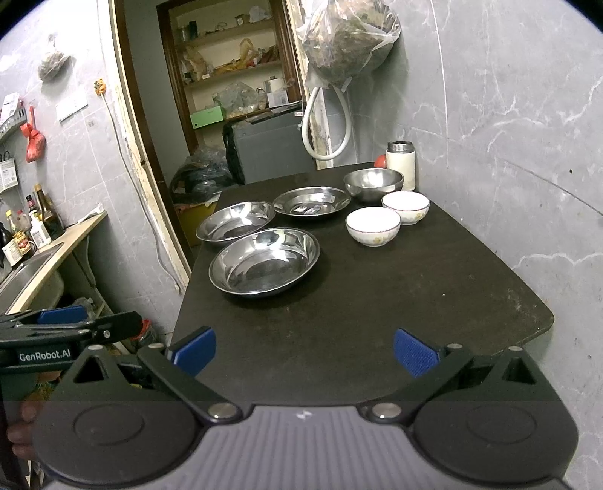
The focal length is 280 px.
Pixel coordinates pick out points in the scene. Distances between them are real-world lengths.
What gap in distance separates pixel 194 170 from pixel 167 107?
0.652 metres

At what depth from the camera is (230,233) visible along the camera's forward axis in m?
0.557

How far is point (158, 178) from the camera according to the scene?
106.5 cm

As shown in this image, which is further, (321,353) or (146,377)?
(321,353)

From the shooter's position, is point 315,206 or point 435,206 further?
point 315,206

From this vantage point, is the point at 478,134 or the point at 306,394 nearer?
the point at 306,394

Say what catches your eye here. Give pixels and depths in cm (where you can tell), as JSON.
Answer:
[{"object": "steel bowl", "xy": [372, 184]}, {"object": "white flask", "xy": [400, 163], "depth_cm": 57.6}, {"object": "sink", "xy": [29, 271]}]

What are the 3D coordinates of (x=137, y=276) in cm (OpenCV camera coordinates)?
(-83.1, 8.6, 118.6)

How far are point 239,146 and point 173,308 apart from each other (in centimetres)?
91.1

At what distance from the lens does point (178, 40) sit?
5.174ft

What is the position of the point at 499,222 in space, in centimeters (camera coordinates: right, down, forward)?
(30.0, -5.7, 35.7)

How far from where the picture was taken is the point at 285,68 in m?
1.871

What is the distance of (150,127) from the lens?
5.966ft

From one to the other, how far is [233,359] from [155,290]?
117.5cm

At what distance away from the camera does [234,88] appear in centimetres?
187.1

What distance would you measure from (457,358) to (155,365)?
9.4cm

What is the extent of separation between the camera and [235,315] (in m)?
0.357

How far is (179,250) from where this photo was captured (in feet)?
3.981
